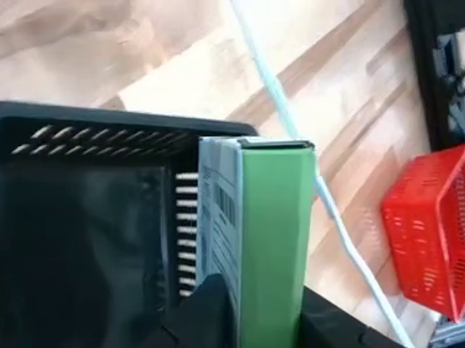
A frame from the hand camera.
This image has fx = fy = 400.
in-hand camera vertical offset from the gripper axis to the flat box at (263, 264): Up 1 inch
